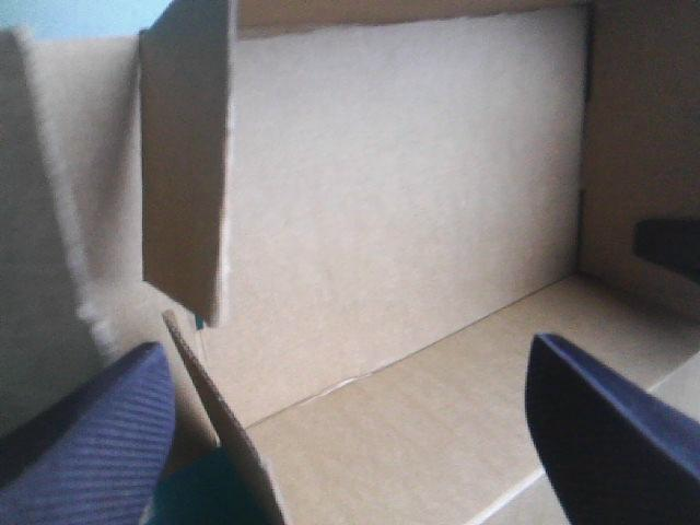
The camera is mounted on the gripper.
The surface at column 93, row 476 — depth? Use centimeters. Close to 9 centimeters.
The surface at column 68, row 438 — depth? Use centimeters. Close to 8 centimeters.
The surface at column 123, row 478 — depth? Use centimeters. Close to 10 centimeters.
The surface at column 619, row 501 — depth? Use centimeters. Close to 8 centimeters.
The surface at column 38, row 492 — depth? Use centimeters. Close to 7 centimeters.
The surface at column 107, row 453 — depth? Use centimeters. Close to 9 centimeters.
